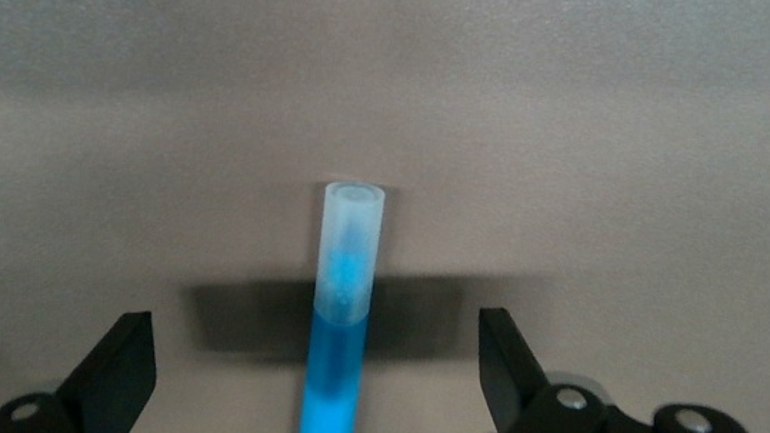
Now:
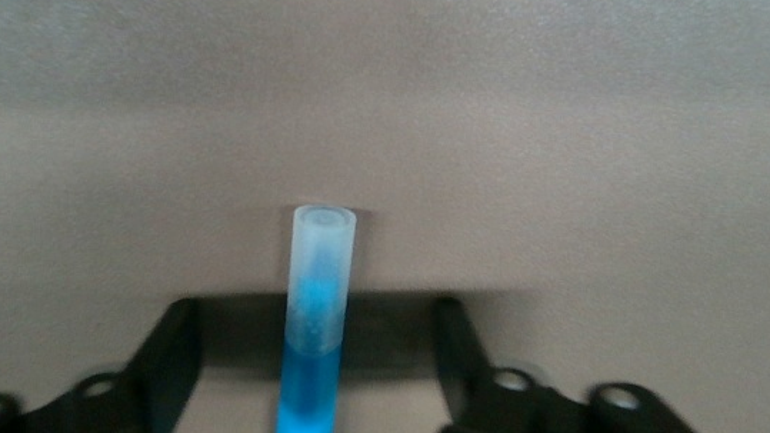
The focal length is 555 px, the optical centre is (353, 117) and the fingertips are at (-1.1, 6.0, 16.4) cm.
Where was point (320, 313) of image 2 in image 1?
[350, 285]
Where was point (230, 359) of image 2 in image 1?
[251, 342]
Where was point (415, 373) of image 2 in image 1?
[435, 353]
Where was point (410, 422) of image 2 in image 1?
[430, 403]
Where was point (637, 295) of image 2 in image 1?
[652, 272]
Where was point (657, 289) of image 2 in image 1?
[671, 266]
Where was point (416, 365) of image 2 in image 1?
[437, 344]
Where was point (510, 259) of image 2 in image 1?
[531, 236]
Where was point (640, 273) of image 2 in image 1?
[655, 251]
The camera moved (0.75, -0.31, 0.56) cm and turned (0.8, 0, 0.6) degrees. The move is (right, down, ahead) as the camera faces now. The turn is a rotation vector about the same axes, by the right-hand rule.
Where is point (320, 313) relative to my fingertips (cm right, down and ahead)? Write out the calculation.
In image 1: (350, 285)
Lens distortion: small
With the camera's turn undone = (350, 285) rotated by (-0.8, 0, -0.6) degrees = (352, 294)
Parallax in x = 352 - 320 = 32 px
Pixels from centre = 352 - 353 = -1 px
Depth = (focal length × move right - pixels from centre × move ahead) / parallax = (555 × 0.75 - (-1) × 0.56) / 32 = (416.25 - (-0.56)) / 32 = 416.81 / 32 = 13.0 cm
Right of the camera = (x - centre x) × depth / focal length = (320 - 353) × 13.0 / 555 = -0.8 cm
Down from the camera = (y - centre y) × depth / focal length = (313 - 117) × 13.0 / 555 = 4.6 cm
From the fingertips = (right, down, depth) - fingertips = (-0.8, 4.6, 13.0) - (-1.1, 6.0, 16.4) = (0.3, -1.4, -3.4) cm
Between the fingers? maybe
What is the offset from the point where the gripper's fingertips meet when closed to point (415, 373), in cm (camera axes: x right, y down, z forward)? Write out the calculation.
In image 1: (435, 353)
Lens distortion: small
With the camera's turn undone = (435, 353) rotated by (-0.8, 0, -0.6) degrees = (438, 361)
Parallax in x = 438 - 415 = 23 px
Pixels from centre = 438 - 353 = 85 px
Depth = (focal length × move right - pixels from centre × move ahead) / parallax = (555 × 0.75 - 85 × 0.56) / 23 = (416.25 - 47.6) / 23 = 368.65 / 23 = 16.0 cm
Right of the camera = (x - centre x) × depth / focal length = (415 - 353) × 16.0 / 555 = 1.8 cm
Down from the camera = (y - centre y) × depth / focal length = (373 - 117) × 16.0 / 555 = 7.4 cm
From the fingertips = (right, down, depth) - fingertips = (1.8, 7.4, 16.0) - (-1.1, 6.0, 16.4) = (2.9, 1.4, -0.4) cm
Between the fingers? maybe
